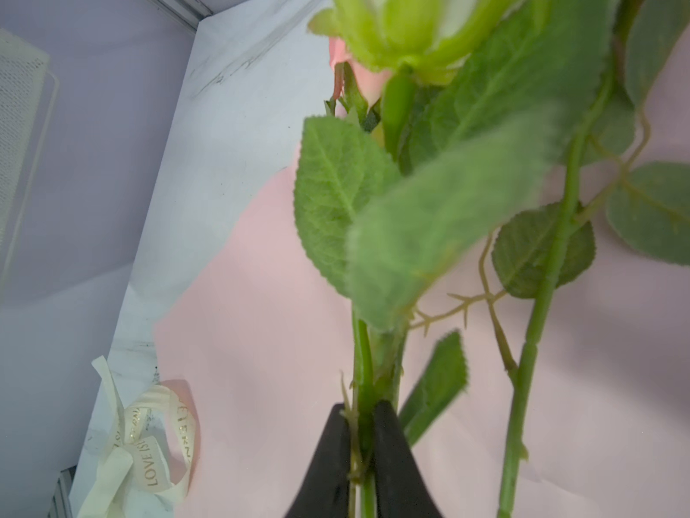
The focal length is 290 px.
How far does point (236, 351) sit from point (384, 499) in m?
0.23

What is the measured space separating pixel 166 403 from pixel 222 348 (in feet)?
0.33

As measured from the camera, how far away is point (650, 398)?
4.04 inches

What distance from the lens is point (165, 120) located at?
0.45 meters

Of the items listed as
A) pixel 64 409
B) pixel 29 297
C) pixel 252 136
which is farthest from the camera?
pixel 64 409

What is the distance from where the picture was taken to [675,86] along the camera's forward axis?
4.18 inches

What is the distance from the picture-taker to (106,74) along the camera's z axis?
0.40 m

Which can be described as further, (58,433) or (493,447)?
(58,433)

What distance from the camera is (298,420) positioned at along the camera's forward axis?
0.678ft

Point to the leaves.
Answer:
(420, 233)

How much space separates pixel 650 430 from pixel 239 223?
294mm

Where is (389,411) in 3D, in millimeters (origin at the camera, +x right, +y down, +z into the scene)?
(13, 42, 87)

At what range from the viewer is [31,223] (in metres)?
0.40

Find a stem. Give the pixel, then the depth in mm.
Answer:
[362,358], 87 mm

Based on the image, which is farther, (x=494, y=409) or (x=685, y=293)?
(x=494, y=409)

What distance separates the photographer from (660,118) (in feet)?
0.35

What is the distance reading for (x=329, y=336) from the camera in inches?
7.83

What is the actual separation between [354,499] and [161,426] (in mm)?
336

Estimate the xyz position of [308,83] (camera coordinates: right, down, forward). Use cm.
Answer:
(-3.1, -14.2, 24.9)

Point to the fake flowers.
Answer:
(442, 215)
